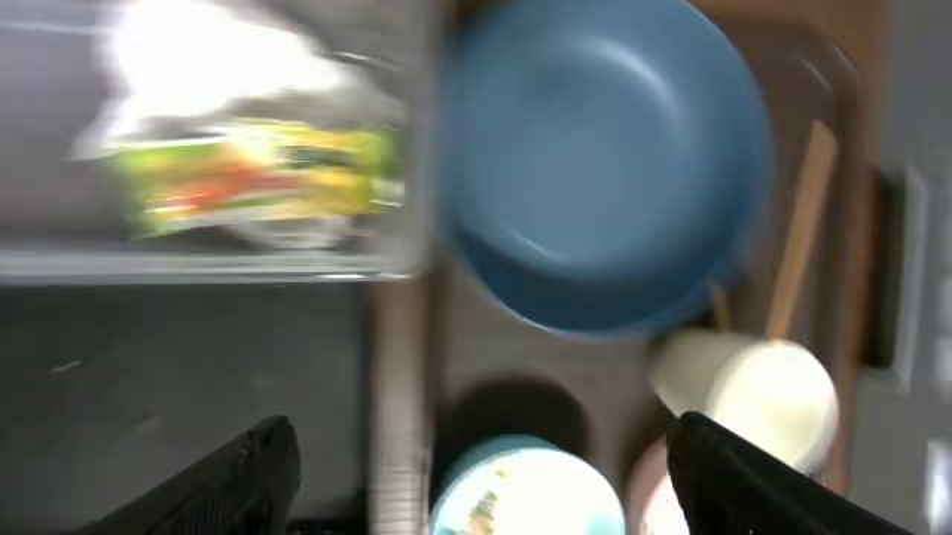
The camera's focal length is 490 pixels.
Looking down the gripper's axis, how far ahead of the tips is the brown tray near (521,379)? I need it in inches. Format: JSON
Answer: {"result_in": 7.5}
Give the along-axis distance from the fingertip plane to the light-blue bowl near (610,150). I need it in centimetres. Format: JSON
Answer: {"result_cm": 25.0}
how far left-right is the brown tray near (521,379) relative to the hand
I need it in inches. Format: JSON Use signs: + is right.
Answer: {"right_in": 1.1}
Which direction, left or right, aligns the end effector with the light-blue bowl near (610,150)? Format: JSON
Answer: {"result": "right"}
